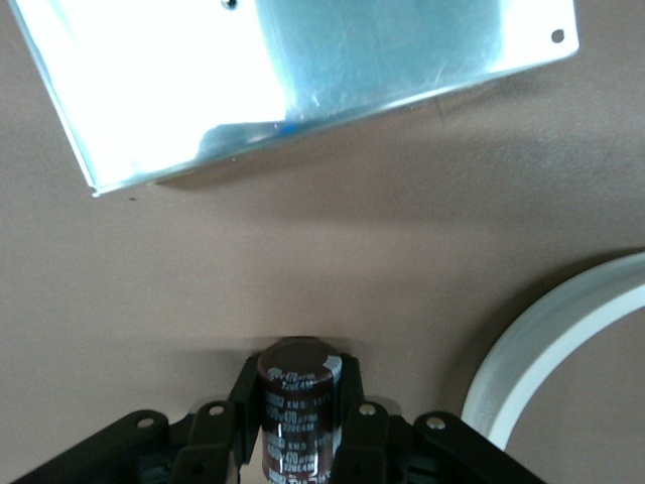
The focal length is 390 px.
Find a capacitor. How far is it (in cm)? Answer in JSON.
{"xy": [298, 368], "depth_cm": 13.5}
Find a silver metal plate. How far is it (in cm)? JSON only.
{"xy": [166, 88], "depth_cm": 9.6}
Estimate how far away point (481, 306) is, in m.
0.153
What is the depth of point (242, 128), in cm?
9.9
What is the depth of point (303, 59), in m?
0.095
